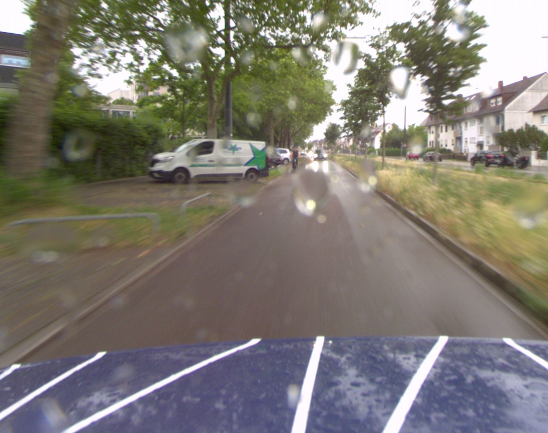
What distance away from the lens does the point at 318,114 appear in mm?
45468

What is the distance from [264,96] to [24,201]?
113 ft

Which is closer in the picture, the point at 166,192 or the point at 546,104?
the point at 166,192

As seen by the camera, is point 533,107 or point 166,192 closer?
point 166,192

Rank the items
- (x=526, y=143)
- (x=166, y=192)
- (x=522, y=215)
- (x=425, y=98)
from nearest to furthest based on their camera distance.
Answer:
(x=522, y=215) → (x=425, y=98) → (x=166, y=192) → (x=526, y=143)

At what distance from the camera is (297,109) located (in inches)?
1557

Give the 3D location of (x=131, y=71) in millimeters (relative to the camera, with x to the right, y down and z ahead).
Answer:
(-6897, -7137, 18070)

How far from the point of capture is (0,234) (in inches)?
263

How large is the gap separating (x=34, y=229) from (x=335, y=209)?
669 centimetres

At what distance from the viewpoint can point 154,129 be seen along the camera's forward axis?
19.9m

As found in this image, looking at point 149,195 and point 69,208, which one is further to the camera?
point 149,195

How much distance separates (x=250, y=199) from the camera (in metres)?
12.6

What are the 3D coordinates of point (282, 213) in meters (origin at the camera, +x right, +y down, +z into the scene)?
(0.28, -0.11, 9.93)

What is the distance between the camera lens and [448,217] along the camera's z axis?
23.5ft

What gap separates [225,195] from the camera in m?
13.6

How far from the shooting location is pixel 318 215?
9755mm

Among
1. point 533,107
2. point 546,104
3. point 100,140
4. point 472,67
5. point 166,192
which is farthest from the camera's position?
point 533,107

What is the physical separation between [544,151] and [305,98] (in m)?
27.7

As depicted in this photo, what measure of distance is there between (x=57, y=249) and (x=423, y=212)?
6.89 m

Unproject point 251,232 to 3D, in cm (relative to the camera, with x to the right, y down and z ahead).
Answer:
(-41, 30, 792)

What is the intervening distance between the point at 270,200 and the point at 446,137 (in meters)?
62.7

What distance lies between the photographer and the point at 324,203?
11093 millimetres

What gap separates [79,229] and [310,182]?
510 inches
